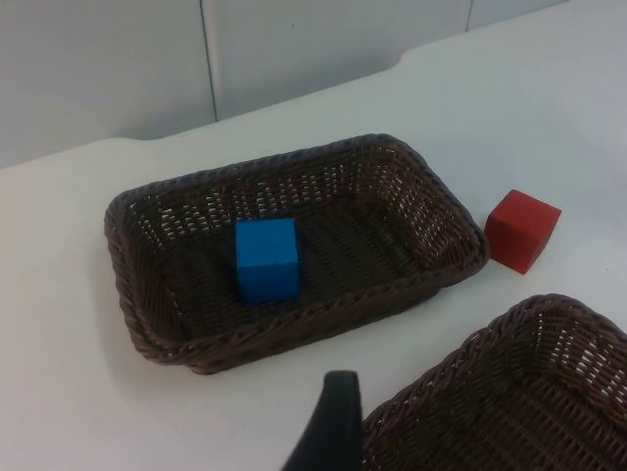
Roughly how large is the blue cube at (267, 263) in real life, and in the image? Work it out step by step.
True span ≈ 6.8 cm
Opposite edges: (264, 220), (270, 300)
Span in pixels = √((270 − 264)² + (300 − 220)²) = 80 px
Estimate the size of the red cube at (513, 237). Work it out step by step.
True span ≈ 6.6 cm
Opposite edges: (501, 262), (533, 198)
Span in pixels = √((533 − 501)² + (262 − 198)²) = 72 px
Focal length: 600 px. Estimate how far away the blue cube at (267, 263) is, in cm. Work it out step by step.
Distance from the camera = focal length × true span / span in pixels = 600 × 6.8 / 80 = 51.0 cm
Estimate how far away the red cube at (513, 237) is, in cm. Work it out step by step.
Distance from the camera = focal length × true span / span in pixels = 600 × 6.6 / 72 = 55.0 cm
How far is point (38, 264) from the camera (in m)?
0.562
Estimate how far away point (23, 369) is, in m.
0.485
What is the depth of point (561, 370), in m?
0.468
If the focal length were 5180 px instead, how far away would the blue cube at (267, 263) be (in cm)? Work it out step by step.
Distance from the camera = focal length × true span / span in pixels = 5180 × 6.8 / 80 = 440.3 cm
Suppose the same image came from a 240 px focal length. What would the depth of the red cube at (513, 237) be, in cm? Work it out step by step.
Distance from the camera = focal length × true span / span in pixels = 240 × 6.6 / 72 = 22.0 cm
